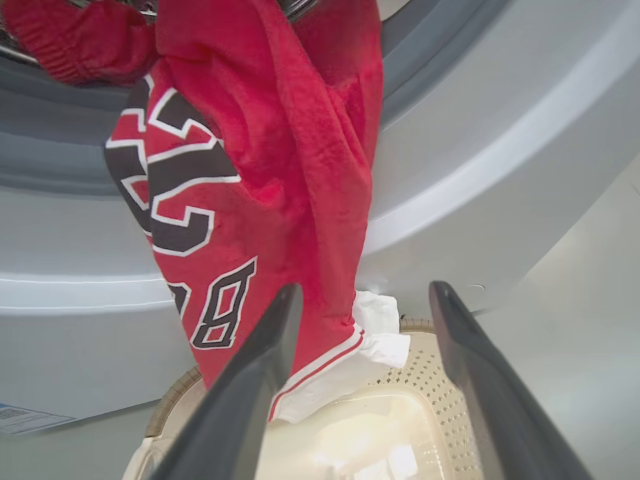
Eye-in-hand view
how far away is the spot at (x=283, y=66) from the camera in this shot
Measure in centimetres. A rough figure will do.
12

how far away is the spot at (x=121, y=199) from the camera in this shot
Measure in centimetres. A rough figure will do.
17

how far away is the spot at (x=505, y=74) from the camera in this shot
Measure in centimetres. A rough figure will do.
14

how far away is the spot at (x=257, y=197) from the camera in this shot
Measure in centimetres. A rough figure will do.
14

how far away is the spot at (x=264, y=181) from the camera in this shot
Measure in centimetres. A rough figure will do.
15

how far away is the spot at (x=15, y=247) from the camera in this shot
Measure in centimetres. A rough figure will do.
18

